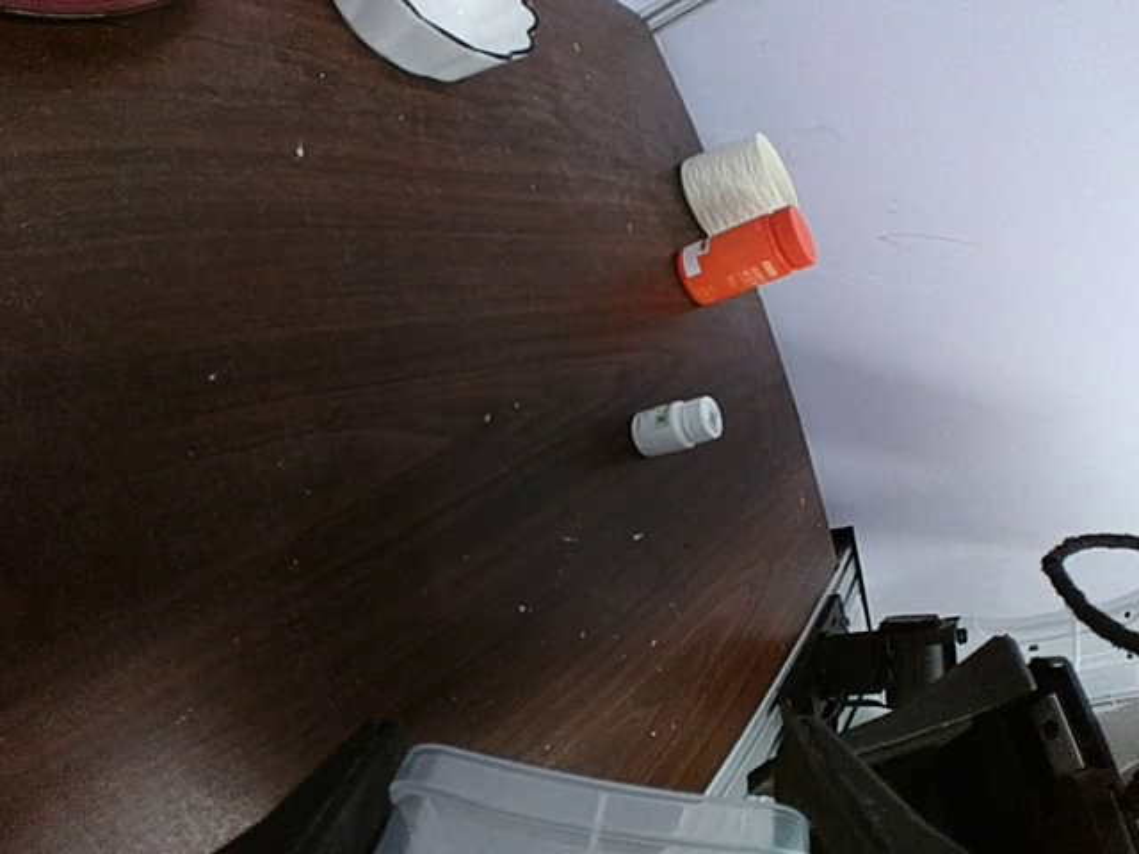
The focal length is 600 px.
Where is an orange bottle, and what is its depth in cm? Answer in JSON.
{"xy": [769, 248], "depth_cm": 42.7}
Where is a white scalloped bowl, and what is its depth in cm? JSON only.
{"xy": [440, 40], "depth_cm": 25.0}
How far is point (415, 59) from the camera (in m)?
0.27
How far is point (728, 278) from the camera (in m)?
0.46
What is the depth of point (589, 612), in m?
0.30
